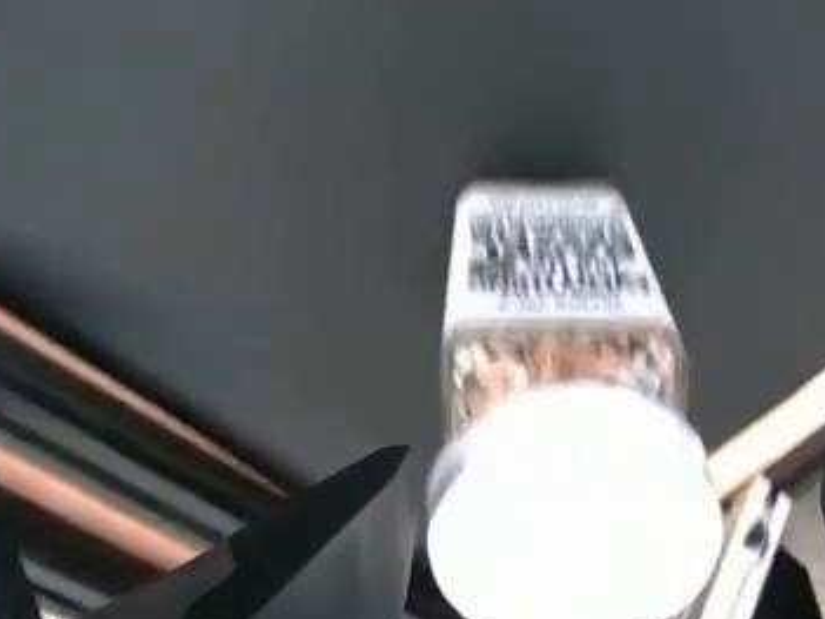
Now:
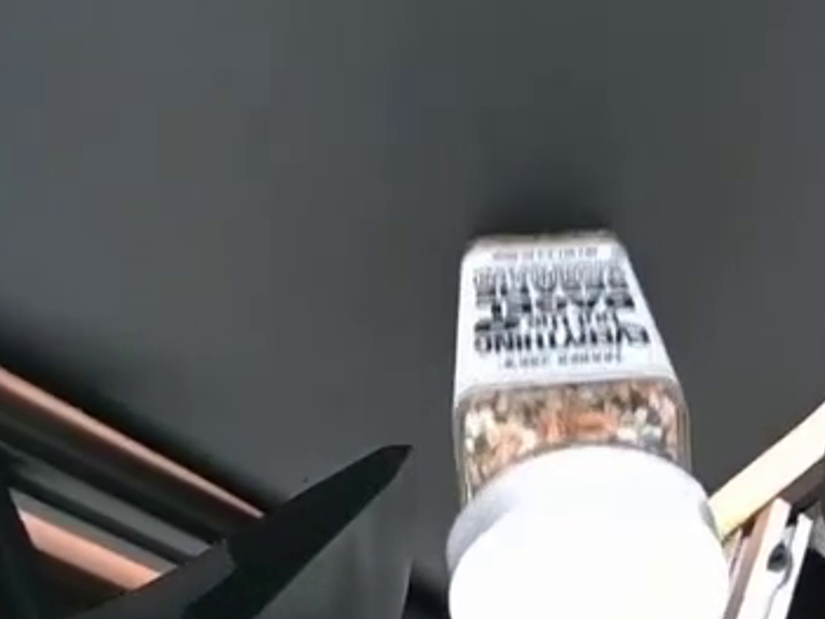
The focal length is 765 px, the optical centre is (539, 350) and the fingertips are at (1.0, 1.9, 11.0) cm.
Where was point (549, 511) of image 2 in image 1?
[539, 454]
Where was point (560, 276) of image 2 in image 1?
[559, 222]
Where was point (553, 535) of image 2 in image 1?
[542, 478]
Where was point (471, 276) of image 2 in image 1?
[466, 217]
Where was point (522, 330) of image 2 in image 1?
[519, 272]
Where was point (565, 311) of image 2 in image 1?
[563, 255]
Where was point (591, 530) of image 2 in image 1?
[581, 475]
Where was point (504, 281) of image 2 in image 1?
[500, 223]
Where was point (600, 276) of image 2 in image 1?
[600, 224]
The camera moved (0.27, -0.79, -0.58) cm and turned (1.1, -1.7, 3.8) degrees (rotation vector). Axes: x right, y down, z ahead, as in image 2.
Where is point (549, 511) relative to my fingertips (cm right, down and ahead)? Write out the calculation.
Same point in image 1: (539, 454)
Lens distortion: small
Corrected for the turn = (539, 454) rotated by (-1.1, 1.7, -3.8) degrees = (569, 468)
Disparity in y = 468 - 511 = -43 px
Pixels from centre = 468 - 350 = 118 px
Depth = (focal length * move down - pixels from centre * move ahead) / disparity = (765 * (-0.79) - 118 * (-0.58)) / (-43) = (-604.35 - (-68.44)) / (-43) = -535.91 / (-43) = 12.5 cm
Right of the camera = (x - centre x) * depth / focal length = (549 - 539) * 12.5 / 765 = 0.2 cm
Down from the camera = (y - centre y) * depth / focal length = (511 - 350) * 12.5 / 765 = 2.6 cm
From the fingertips = (right, down, depth) - fingertips = (0.2, 2.6, 12.5) - (1.0, 1.9, 11.0) = (-0.8, 0.7, 1.5) cm
If I closed now, would that point be between the fingertips? maybe
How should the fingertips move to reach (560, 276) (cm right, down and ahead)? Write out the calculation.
Same point in image 1: (559, 222)
Lens distortion: small
Corrected for the turn = (559, 222) rotated by (-1.1, 1.7, -3.8) degrees = (574, 235)
Disparity in y = 235 - 276 = -41 px
Pixels from centre = 235 - 350 = -115 px
Depth = (focal length * move down - pixels from centre * move ahead) / disparity = (765 * (-0.79) - (-115) * (-0.58)) / (-41) = (-604.35 - 66.7) / (-41) = -671.05 / (-41) = 16.4 cm
Right of the camera = (x - centre x) * depth / focal length = (560 - 539) * 16.4 / 765 = 0.5 cm
Down from the camera = (y - centre y) * depth / focal length = (276 - 350) * 16.4 / 765 = -1.6 cm
From the fingertips = (right, down, depth) - fingertips = (0.5, -1.6, 16.4) - (1.0, 1.9, 11.0) = (-0.5, -3.5, 5.4) cm
If I closed now, would that point be between the fingertips? no
